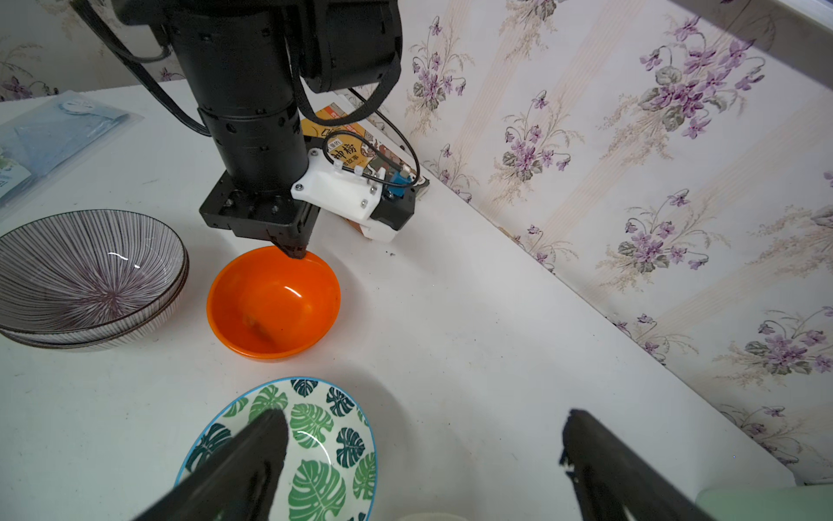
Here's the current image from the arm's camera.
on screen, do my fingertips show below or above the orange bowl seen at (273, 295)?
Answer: Below.
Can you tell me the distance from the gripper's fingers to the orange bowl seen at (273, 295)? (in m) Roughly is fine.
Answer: 0.28 m.
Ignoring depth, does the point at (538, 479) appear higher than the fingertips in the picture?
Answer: No.
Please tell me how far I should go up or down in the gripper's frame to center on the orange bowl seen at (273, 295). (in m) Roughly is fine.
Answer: Down 0.09 m.
